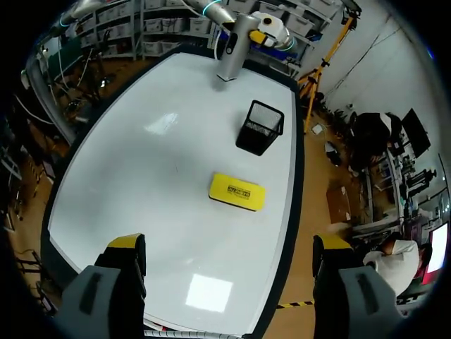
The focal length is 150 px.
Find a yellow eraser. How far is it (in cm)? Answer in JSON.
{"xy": [232, 191], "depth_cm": 28.4}
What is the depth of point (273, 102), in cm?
47.2
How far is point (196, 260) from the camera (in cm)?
24.0
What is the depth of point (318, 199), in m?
1.325
